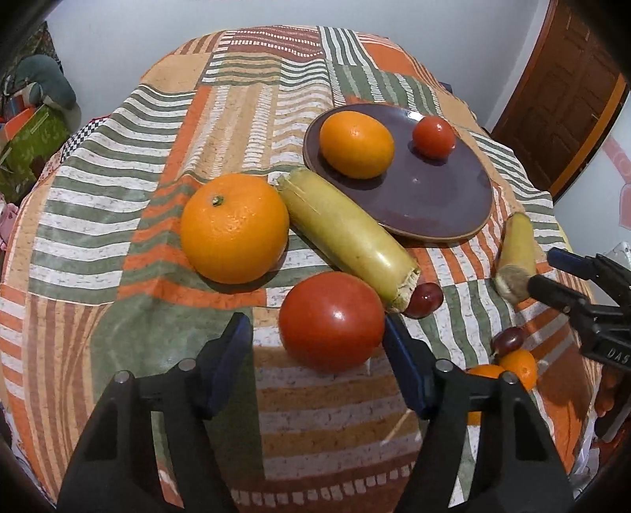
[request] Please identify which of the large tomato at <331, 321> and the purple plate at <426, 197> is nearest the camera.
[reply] The closer one is the large tomato.
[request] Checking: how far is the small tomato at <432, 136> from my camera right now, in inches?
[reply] Close to 8 in.
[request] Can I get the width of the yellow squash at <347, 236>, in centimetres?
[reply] The yellow squash at <347, 236>: about 4 cm.
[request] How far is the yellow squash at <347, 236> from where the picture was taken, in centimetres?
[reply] About 13 cm.
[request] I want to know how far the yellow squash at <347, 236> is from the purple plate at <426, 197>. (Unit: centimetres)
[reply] It comes to 11 cm.
